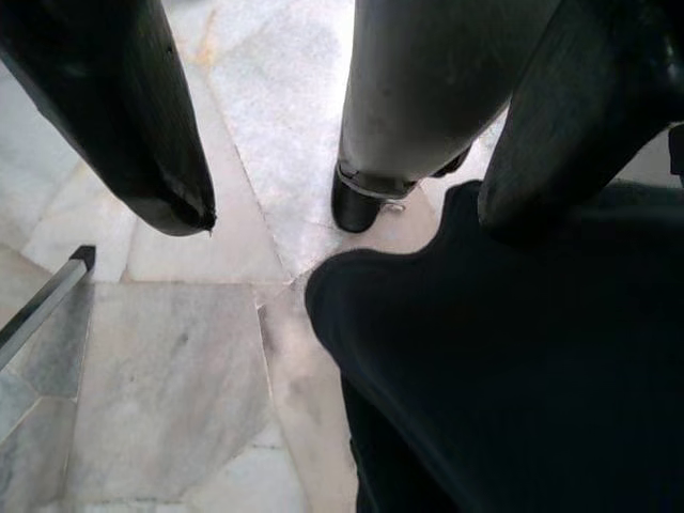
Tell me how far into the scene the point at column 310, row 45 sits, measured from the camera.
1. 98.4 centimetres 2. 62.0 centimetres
2

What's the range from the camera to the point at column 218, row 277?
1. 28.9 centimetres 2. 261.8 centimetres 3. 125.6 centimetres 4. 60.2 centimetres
4

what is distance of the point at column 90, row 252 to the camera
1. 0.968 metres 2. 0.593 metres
2

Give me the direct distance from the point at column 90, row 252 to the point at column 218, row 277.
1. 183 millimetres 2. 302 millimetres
1

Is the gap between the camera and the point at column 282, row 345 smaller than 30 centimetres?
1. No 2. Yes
1

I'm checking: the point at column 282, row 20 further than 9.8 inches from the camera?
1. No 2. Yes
2

